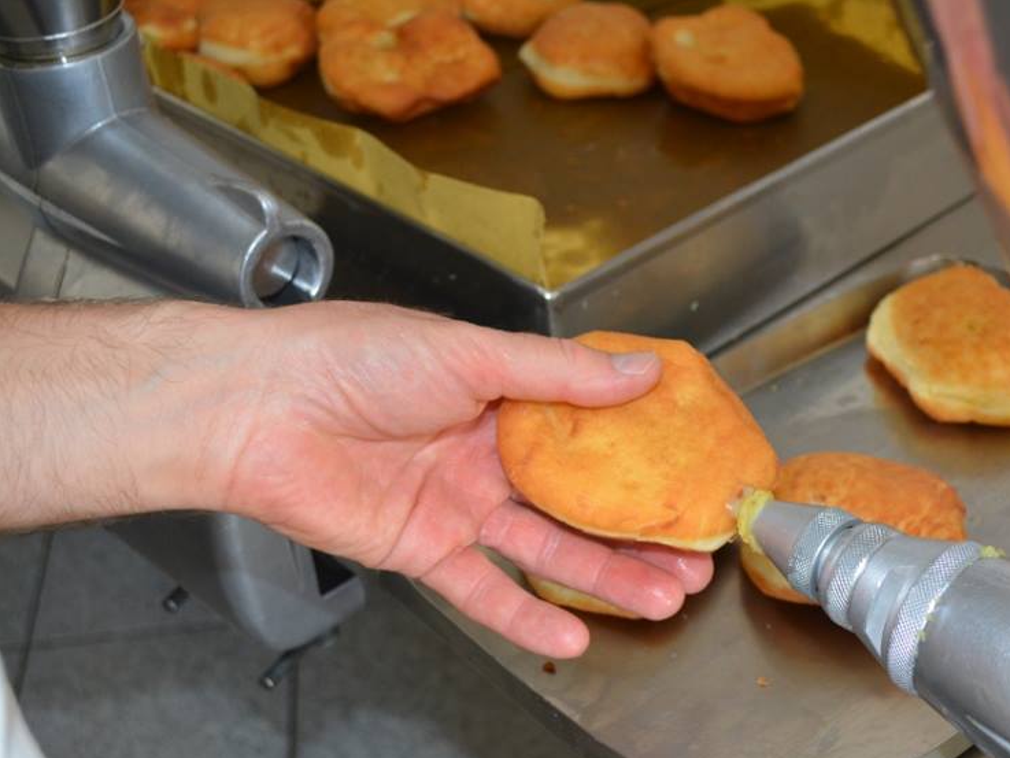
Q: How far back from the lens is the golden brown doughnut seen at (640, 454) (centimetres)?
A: 77.2 cm.
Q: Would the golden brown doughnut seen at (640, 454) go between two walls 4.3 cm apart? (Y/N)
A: N.
